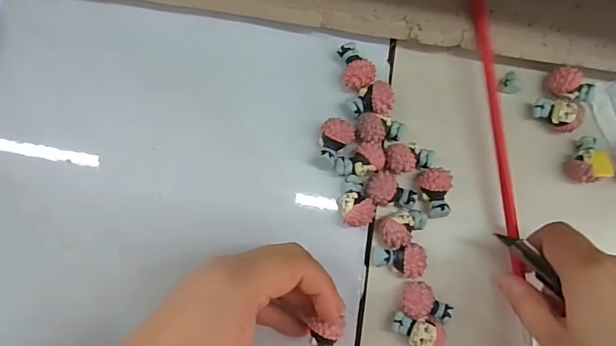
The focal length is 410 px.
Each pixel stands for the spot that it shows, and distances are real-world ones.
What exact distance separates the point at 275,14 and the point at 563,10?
0.18 m

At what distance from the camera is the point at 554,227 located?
223 millimetres

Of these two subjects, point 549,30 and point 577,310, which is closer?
point 577,310

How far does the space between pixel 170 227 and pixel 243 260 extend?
7.4cm

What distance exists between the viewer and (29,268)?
0.741ft

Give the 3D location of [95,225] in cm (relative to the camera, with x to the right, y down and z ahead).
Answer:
(-12.2, 3.0, 23.5)

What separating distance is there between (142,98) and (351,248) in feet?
0.52

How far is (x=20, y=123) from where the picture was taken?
0.786 feet

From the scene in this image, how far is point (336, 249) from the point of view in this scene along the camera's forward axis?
24.8cm

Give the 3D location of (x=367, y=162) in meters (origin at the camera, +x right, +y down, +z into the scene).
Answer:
(0.034, -0.006, 0.235)

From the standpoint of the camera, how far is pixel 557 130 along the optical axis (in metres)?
0.26

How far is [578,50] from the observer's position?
0.850 ft

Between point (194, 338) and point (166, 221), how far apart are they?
8.8 cm

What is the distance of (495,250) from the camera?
248 mm

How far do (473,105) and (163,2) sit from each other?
0.20 meters

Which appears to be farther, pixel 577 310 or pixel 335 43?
pixel 335 43

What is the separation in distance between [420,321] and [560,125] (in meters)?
0.15

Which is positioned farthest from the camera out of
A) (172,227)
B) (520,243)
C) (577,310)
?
(172,227)

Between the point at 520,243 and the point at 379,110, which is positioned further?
the point at 379,110

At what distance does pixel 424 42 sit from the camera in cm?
25.5

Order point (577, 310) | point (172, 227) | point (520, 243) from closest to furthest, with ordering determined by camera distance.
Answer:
point (577, 310), point (520, 243), point (172, 227)

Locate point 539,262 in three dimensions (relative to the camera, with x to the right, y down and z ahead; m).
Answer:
(0.122, 0.047, 0.215)

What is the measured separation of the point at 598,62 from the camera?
26.1cm
